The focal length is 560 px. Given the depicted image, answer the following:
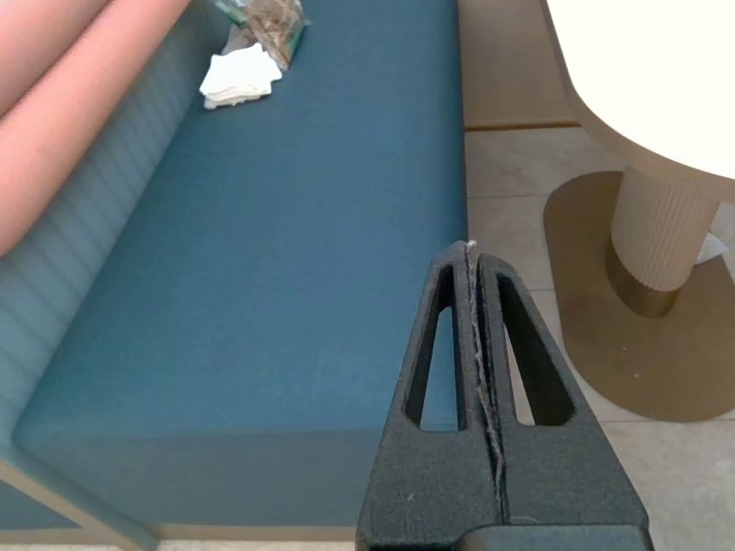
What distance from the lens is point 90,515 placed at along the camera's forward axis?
797 millimetres

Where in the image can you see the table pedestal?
(659, 237)

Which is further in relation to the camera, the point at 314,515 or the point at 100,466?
the point at 314,515

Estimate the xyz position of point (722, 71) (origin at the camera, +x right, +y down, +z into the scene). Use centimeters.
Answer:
(28.3, -16.4, 42.0)

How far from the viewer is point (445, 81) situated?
3.311ft

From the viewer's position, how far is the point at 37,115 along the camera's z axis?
0.672 metres

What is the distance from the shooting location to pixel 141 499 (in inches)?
30.96

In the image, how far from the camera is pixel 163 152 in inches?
38.75

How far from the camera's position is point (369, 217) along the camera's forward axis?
0.789 metres

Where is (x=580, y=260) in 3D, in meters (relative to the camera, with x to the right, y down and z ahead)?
(0.502, -0.036, 1.271)

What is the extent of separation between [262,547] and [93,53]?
0.785m

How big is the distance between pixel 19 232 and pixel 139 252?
0.187 meters

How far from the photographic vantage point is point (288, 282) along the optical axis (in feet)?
2.388

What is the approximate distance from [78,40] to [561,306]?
3.224 ft

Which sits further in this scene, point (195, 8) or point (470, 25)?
point (470, 25)

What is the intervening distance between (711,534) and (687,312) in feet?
1.505

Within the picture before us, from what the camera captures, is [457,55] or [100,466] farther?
[457,55]

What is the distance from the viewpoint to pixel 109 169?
33.64 inches
